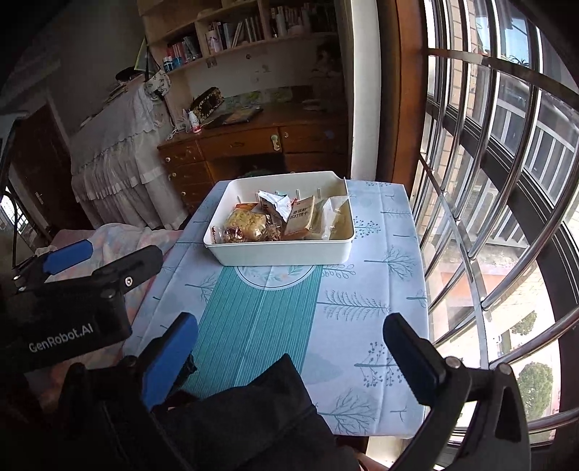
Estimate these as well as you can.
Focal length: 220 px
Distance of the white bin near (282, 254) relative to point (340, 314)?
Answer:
Approximately 6.6 in.
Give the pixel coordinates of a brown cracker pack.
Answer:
(302, 217)
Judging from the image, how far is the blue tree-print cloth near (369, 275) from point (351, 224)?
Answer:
I get 4.6 in.
